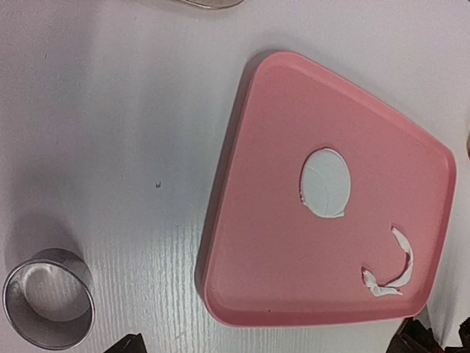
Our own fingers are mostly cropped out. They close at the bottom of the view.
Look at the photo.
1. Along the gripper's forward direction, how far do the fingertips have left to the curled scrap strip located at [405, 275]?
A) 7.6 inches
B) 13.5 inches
A
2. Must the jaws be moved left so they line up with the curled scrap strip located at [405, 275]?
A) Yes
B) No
B
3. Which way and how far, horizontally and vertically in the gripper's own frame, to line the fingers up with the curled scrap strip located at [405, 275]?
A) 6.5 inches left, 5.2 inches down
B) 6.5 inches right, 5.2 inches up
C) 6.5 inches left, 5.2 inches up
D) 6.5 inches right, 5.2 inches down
D
